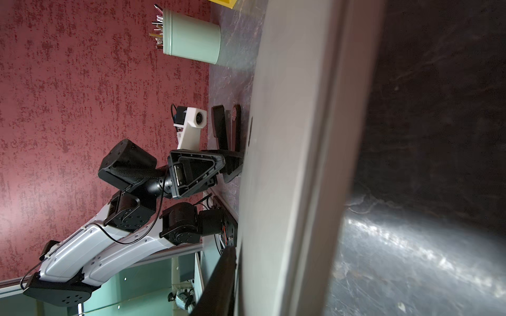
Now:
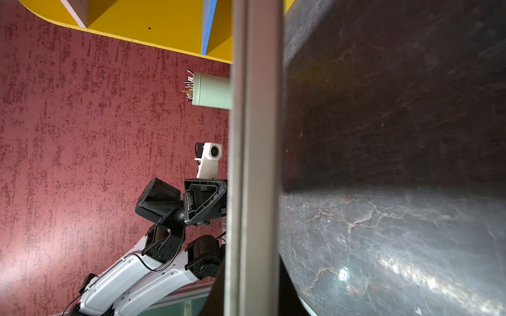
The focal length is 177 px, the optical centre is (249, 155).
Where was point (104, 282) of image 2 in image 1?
[65, 251]
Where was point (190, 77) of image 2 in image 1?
[159, 17]
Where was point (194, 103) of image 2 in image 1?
[165, 51]
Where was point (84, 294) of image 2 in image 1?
[43, 262]
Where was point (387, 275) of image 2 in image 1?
[371, 266]
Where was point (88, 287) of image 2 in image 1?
[47, 255]
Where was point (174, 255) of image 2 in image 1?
[143, 225]
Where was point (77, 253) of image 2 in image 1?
[42, 218]
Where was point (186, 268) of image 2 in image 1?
[160, 236]
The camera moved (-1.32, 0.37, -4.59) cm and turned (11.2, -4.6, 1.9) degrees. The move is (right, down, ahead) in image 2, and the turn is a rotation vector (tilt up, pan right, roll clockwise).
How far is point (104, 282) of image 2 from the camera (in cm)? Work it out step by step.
In image 1: (65, 251)
Lens distortion: small, but non-square pixels can throw off triangulation
Depth by eye ≈ 37.8 cm
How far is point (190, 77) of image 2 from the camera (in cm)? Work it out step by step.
In image 1: (159, 17)
Lens distortion: small, but non-square pixels can throw off triangulation
Depth by eye ≈ 64.9 cm
